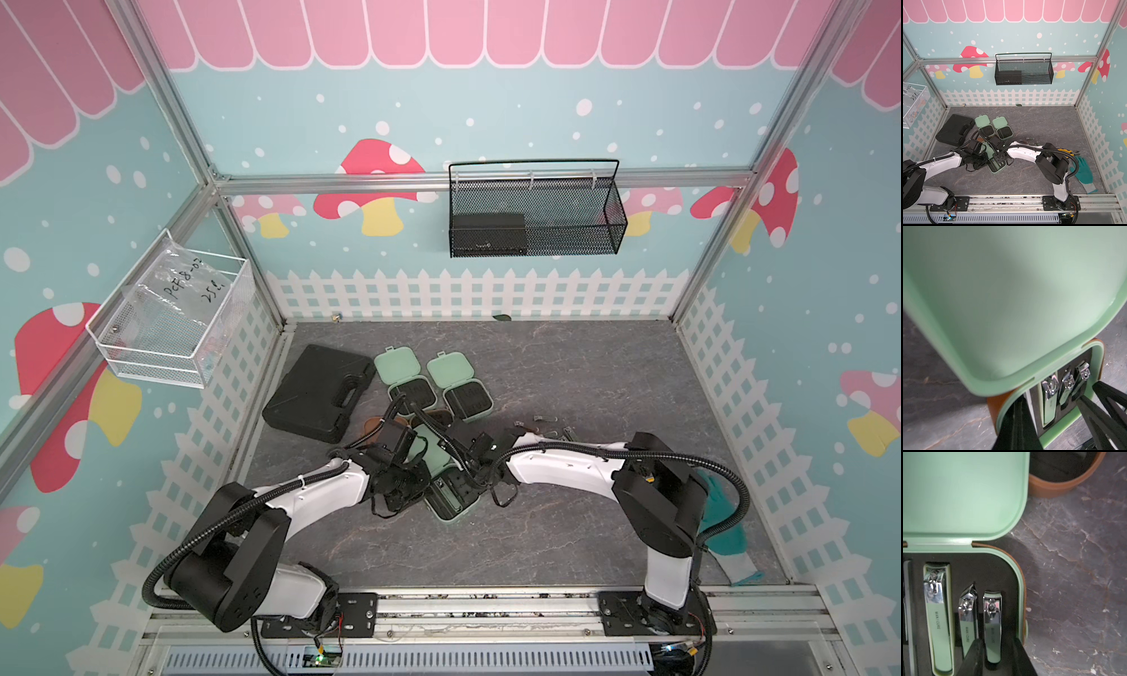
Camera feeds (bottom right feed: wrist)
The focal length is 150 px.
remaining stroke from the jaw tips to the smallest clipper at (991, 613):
1.6 cm
